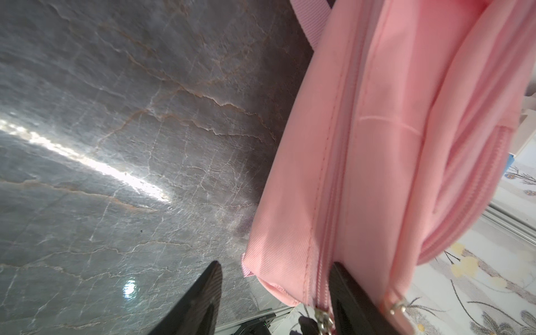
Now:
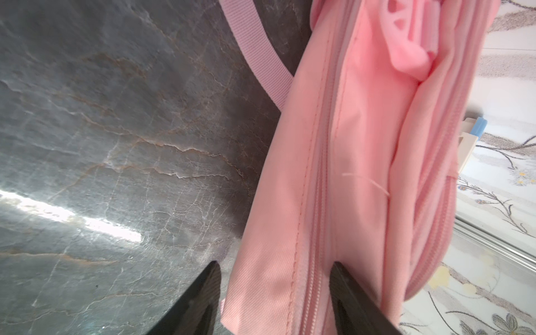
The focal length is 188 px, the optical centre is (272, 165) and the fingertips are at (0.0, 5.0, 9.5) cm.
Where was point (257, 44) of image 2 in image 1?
out of view
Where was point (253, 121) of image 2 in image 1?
[291, 79]
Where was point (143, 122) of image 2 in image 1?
[184, 68]
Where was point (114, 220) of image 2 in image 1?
[155, 170]
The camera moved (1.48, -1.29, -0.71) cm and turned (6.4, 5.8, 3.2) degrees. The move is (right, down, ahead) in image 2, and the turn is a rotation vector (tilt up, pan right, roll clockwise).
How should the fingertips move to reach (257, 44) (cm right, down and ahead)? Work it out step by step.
Match in image 1: out of view, so can't triangulate
Depth by eye ≈ 14.9 cm
Right of the camera ≈ -1.2 cm
Down from the camera ≈ -9.1 cm
Offset = (right, down, depth) − fingertips = (-1.2, -9.1, 14.9) − (0.0, 5.0, 9.5) = (-1.2, -14.1, 5.4) cm
Is that point where the fingertips would close? no
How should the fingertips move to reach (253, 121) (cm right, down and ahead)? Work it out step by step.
Match in image 1: (291, 79)
Lens distortion: small, but non-square pixels can throw off triangulation
Depth by eye ≈ 18.0 cm
Right of the camera ≈ -1.8 cm
Down from the camera ≈ -4.0 cm
Offset = (right, down, depth) − fingertips = (-1.8, -4.0, 18.0) − (0.0, 5.0, 9.5) = (-1.8, -9.0, 8.5) cm
Is that point where the fingertips would close? no
